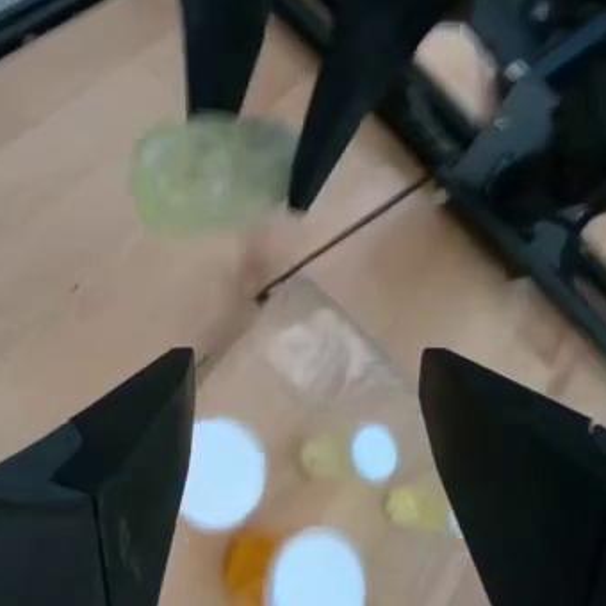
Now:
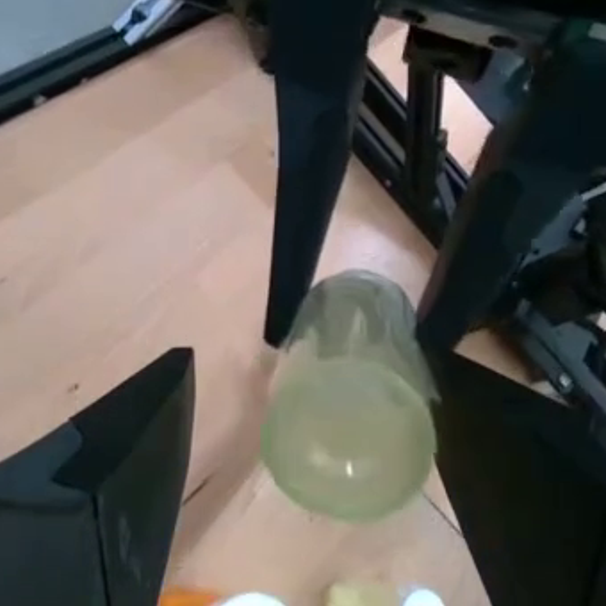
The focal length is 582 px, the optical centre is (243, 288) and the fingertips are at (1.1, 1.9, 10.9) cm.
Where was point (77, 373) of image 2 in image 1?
[76, 277]
